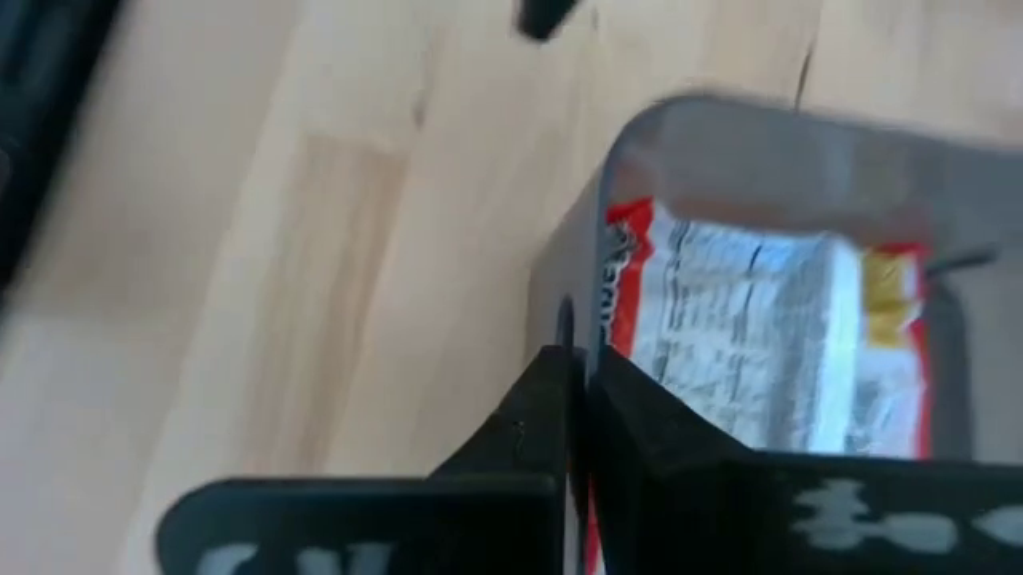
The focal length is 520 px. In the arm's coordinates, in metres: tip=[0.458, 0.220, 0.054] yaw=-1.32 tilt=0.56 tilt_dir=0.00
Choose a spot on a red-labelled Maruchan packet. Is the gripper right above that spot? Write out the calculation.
Red-labelled Maruchan packet: pixel (768, 334)
Where the gripper would land: (515, 379)
Offset right in the picture ≈ 0.066 m
Offset up in the picture ≈ 0.012 m
Picture right, in the arm's axes = (cos(yaw), sin(yaw)) = (cos(-1.32), sin(-1.32)) = (0.248, -0.969)
Picture up, in the arm's axes = (-sin(yaw), cos(yaw)) = (0.969, 0.248)
Move = offset right × picture right + offset up × picture up = 0.066 × (0.248, -0.969) + 0.012 × (0.969, 0.248) = (0.028, -0.061) m
Goal = tip + move = (0.458, 0.220) + (0.028, -0.061) = (0.486, 0.159) m
Distance to move = √(0.028² + (-0.061)²) = 0.067 m
Lined up (within 0.02 m)? 0.067 ≥ 0.02, so no
